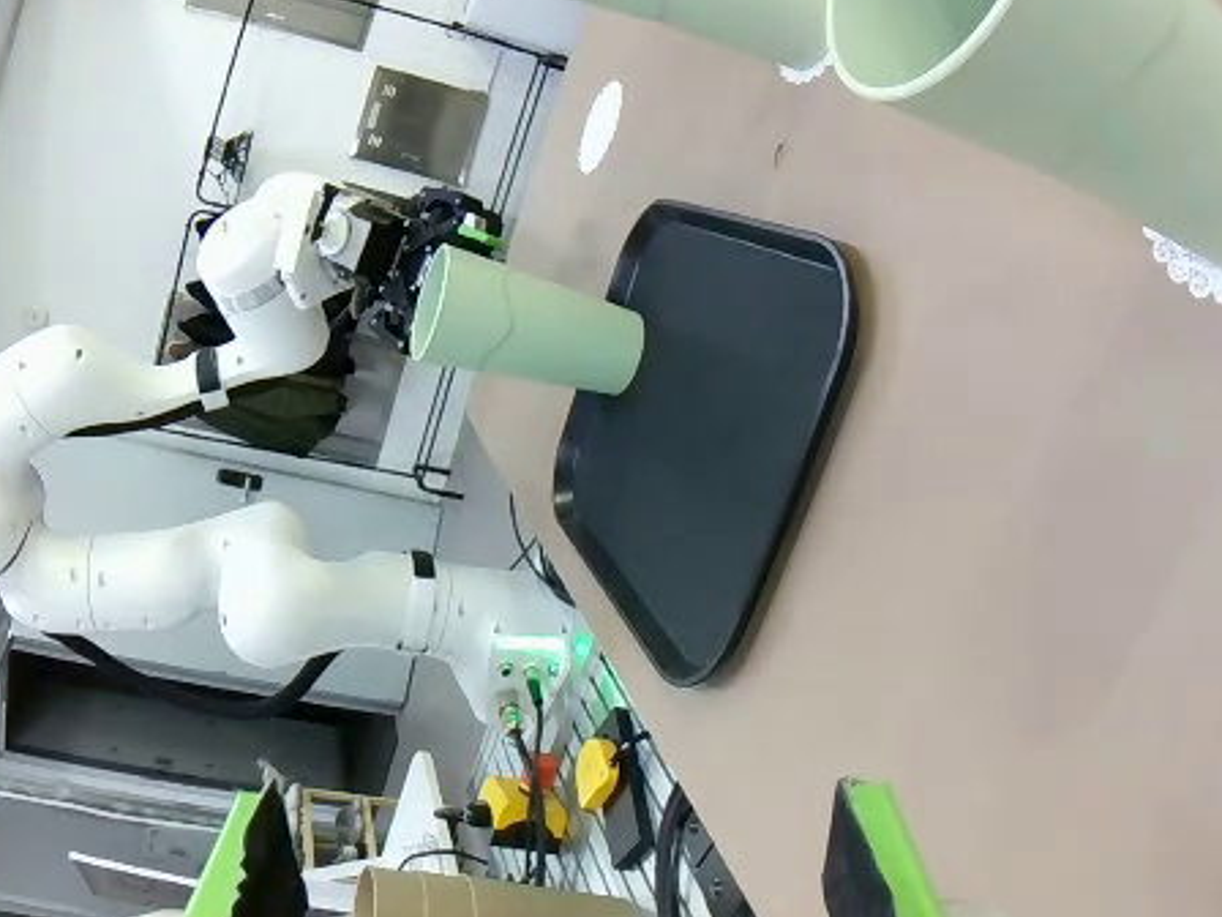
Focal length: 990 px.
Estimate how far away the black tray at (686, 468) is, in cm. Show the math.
Actual size ≈ 26.5 cm
Edge pixels: (635, 631), (762, 224)
Size in pixels = sqrt((762 - 635)^2 + (631 - 224)^2) = 426 px
Depth = focal length * actual size / size in pixels = 990 * 26.5 / 426 = 61.6 cm
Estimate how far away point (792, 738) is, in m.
0.467
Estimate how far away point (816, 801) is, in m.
0.438
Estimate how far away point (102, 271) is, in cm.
391.3
